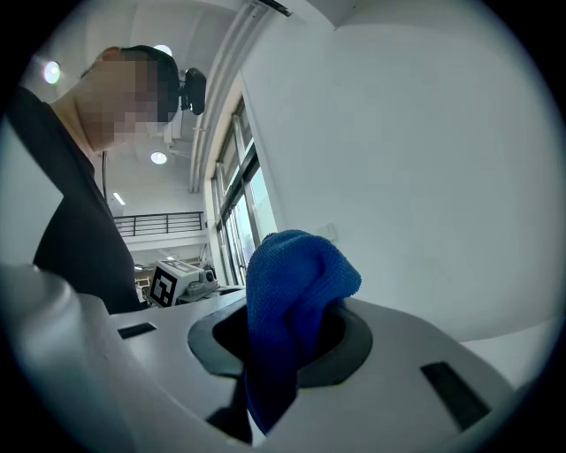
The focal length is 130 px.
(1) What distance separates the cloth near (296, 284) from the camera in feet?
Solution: 0.2 feet.
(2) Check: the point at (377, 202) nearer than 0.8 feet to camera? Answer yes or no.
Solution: No.
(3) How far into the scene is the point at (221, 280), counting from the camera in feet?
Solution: 11.4 feet.
